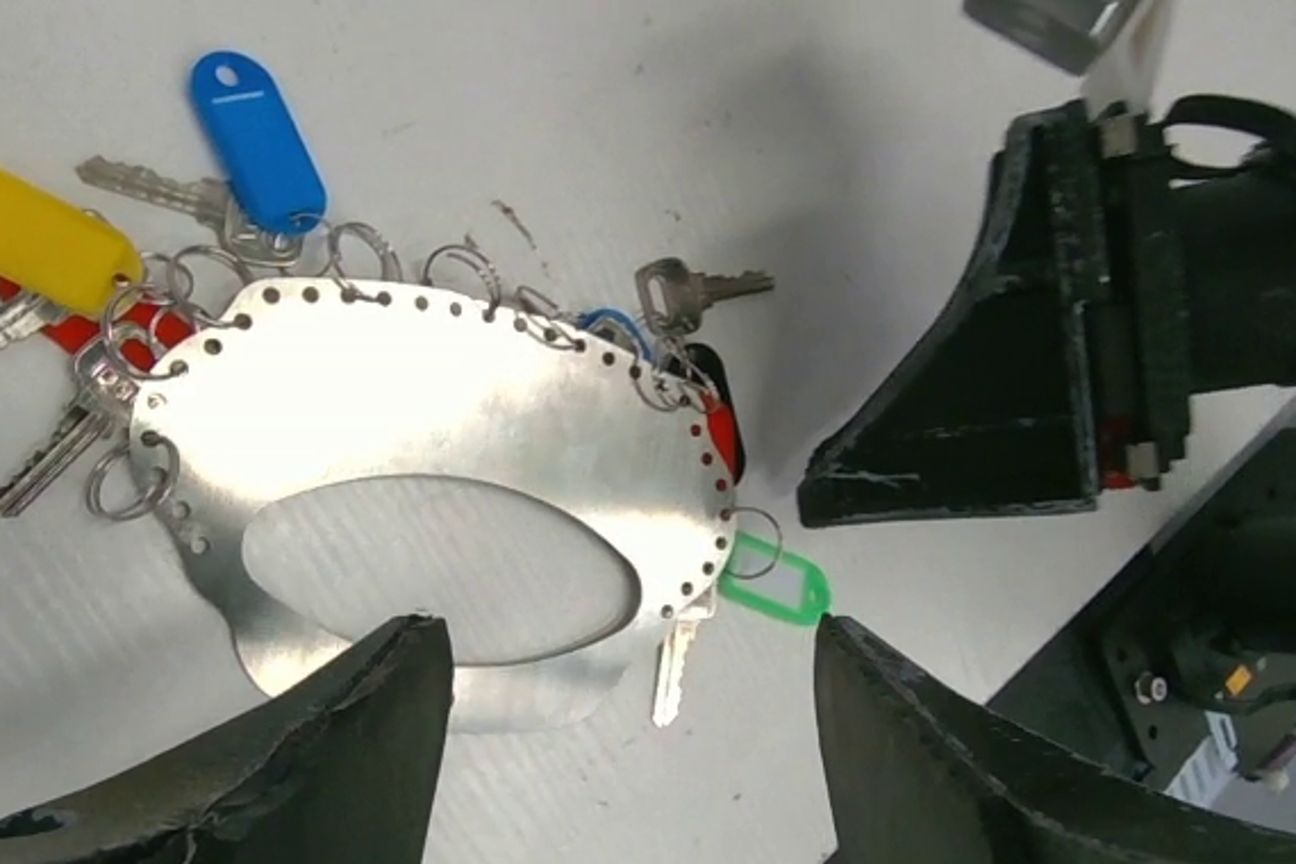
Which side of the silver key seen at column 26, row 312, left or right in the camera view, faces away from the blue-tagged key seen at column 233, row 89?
left
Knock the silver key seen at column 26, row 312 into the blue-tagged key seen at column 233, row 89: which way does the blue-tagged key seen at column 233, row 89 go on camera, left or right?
right
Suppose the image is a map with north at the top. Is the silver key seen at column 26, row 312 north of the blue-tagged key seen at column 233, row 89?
no
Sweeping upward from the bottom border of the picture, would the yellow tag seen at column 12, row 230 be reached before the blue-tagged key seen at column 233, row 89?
yes
